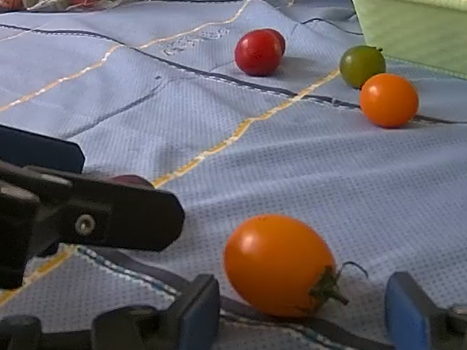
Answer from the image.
(1) Listing them left to right as the camera sees them, which should I name first, the red tomato at 259,52 or the green tomato at 355,61?
Solution: The red tomato.
(2) Scanning the image left to right, which of the red tomato at 259,52 or the green tomato at 355,61 would the arm reach last?
Solution: The green tomato.
